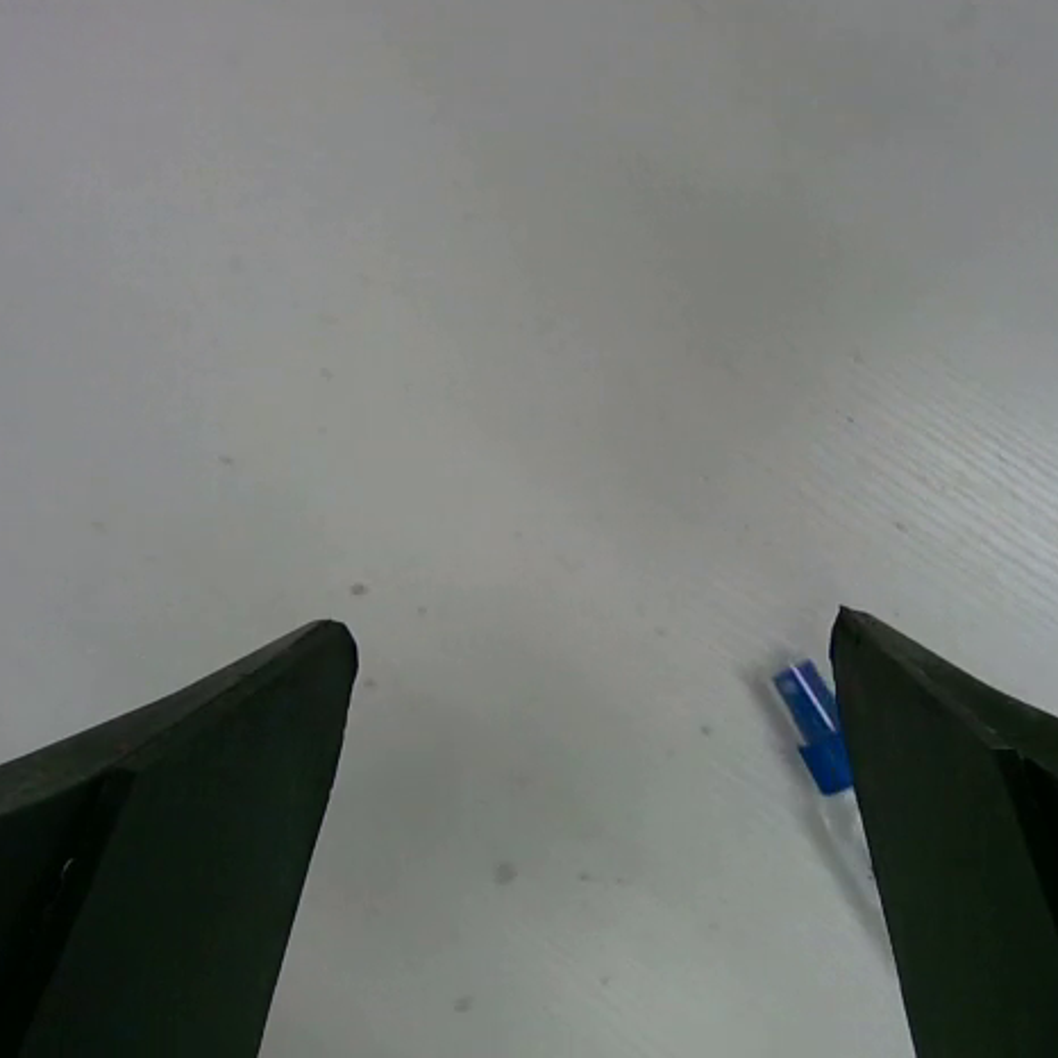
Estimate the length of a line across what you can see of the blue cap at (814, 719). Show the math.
True size ~ 3.8 cm
Opposite edges: (794, 666), (842, 789)
Size in pixels = sqrt((842 - 794)**2 + (789 - 666)**2) = 132 px
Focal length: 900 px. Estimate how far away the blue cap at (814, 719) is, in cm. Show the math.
Depth = focal length * true size / size in pixels = 900 * 3.8 / 132 = 25.9 cm
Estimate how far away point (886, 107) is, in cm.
30.3
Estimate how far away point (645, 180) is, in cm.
31.4
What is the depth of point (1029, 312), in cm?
29.0
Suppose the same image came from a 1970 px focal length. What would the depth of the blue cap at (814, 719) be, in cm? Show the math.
Depth = focal length * true size / size in pixels = 1970 * 3.8 / 132 = 56.7 cm
